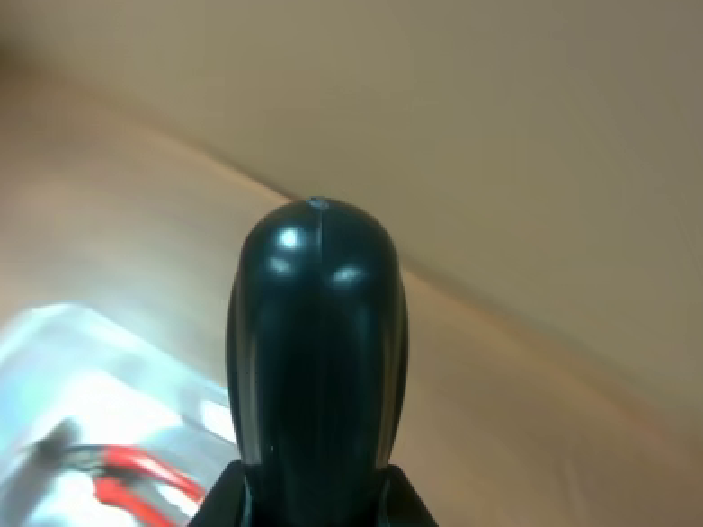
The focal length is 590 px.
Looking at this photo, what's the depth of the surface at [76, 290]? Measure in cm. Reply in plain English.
Roughly 58.0 centimeters.
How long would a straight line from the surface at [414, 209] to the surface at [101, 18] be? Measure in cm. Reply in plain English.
Straight line: 41.6 centimeters.
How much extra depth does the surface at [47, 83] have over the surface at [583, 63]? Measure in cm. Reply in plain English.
That's about 40.9 centimeters.
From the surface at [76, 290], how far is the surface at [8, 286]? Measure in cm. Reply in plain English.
They're about 7.5 centimeters apart.
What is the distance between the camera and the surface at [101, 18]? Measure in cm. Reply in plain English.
The depth is 64.1 centimeters.
